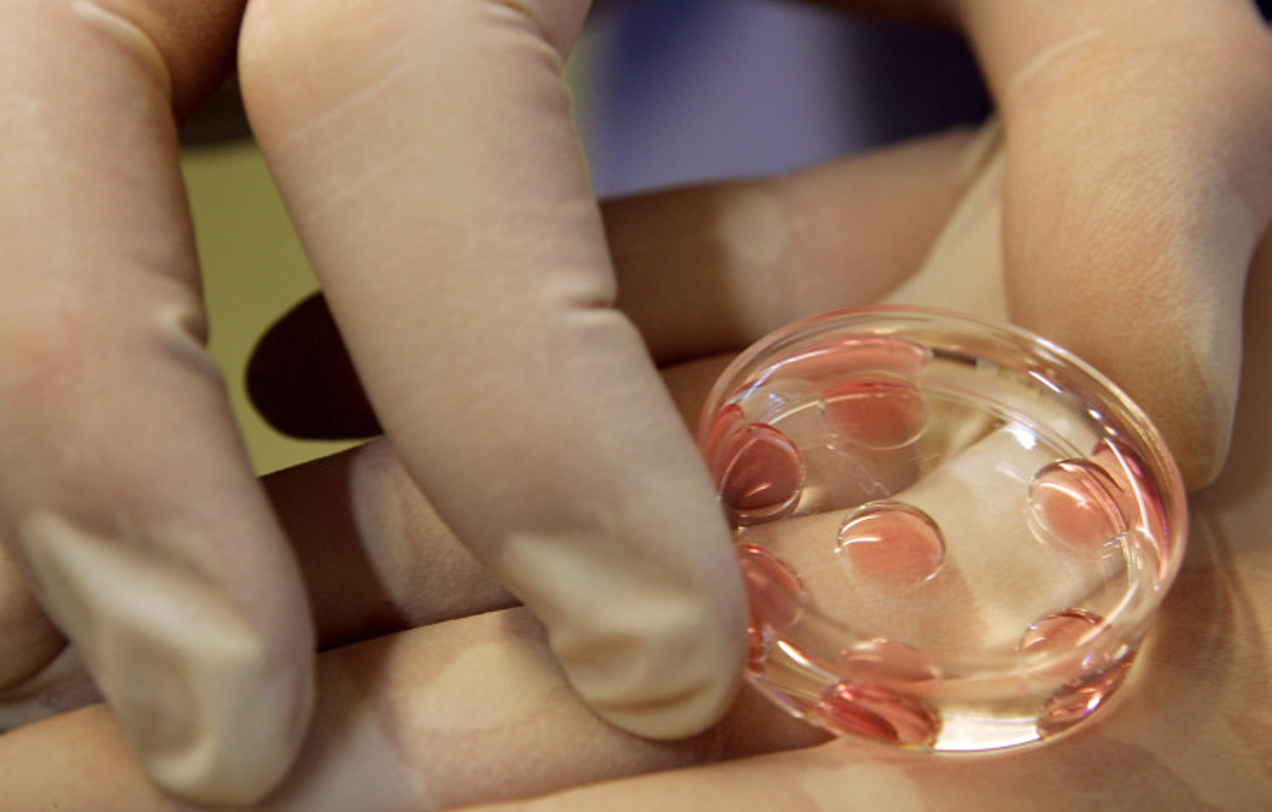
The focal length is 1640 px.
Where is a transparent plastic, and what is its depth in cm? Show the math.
Pixel: (941, 526)
Edges: (719, 380), (1134, 653)
Size in pixels = sqrt((1134 - 719)^2 + (653 - 380)^2) = 497 px
Actual size ≈ 3.4 cm
Distance from the camera = focal length * actual size / size in pixels = 1640 * 3.4 / 497 = 11.2 cm
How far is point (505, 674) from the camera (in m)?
0.104
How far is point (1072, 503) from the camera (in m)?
0.114
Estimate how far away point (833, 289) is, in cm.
13.4
